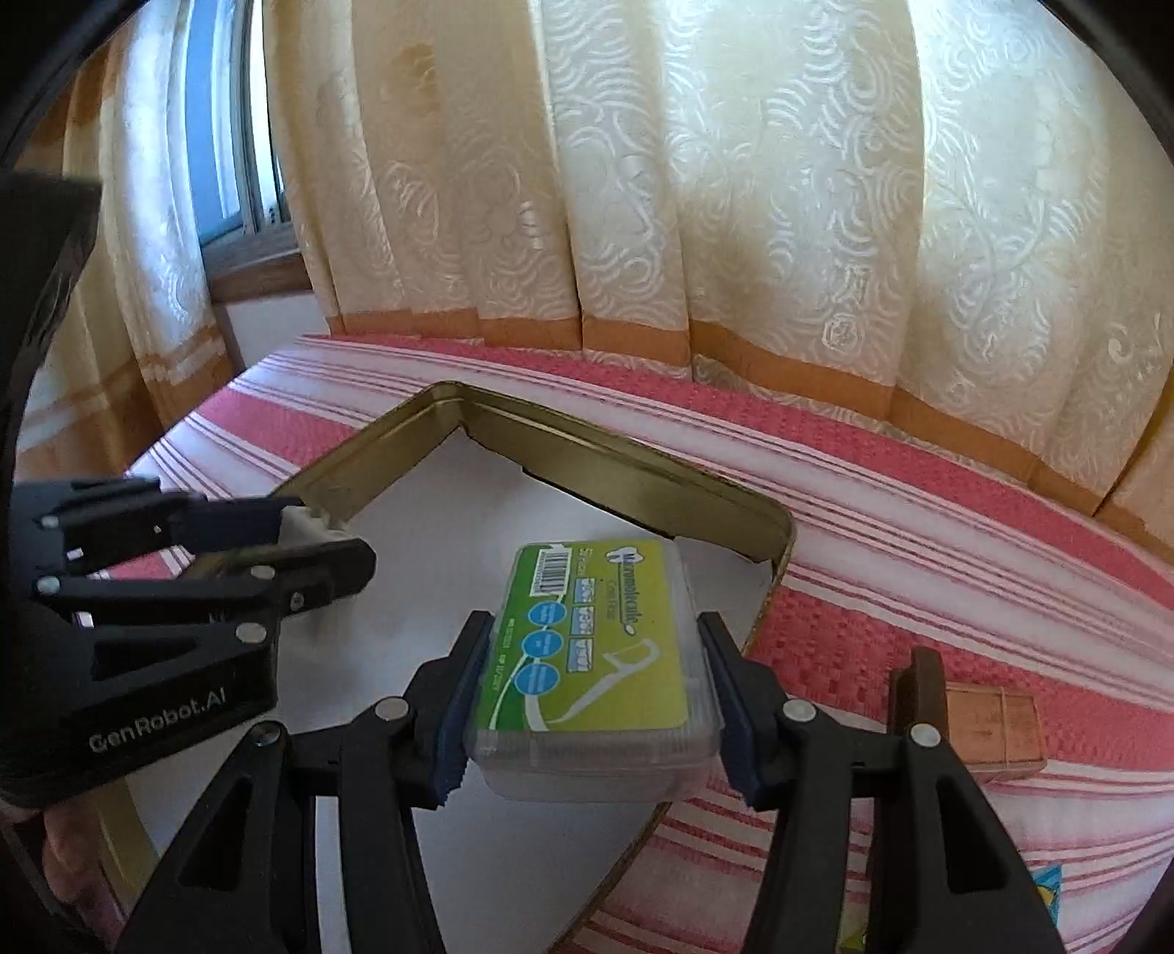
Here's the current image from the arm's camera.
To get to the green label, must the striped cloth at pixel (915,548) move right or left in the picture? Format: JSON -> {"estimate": "left"}
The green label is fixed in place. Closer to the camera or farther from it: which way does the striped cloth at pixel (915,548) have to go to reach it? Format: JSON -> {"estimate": "closer"}
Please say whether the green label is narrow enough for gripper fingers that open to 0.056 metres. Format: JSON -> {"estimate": true}
